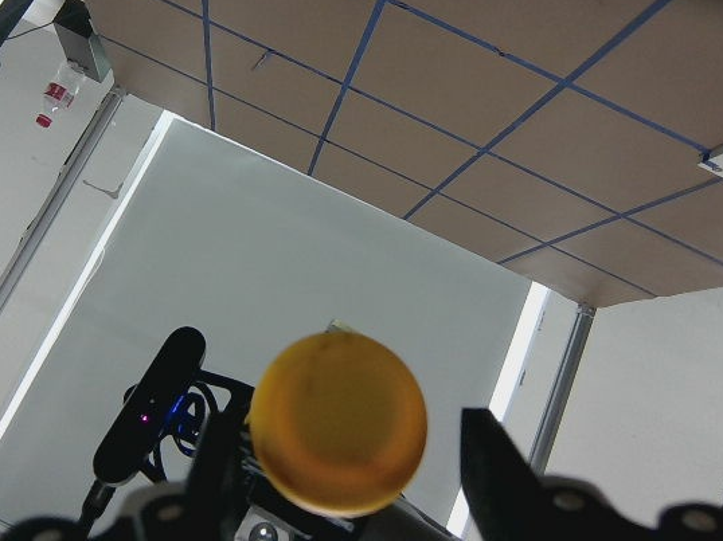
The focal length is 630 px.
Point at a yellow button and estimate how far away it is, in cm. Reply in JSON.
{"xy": [339, 412], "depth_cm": 16.8}
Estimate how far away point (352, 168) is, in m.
1.277
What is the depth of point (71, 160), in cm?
133.6
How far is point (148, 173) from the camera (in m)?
2.536
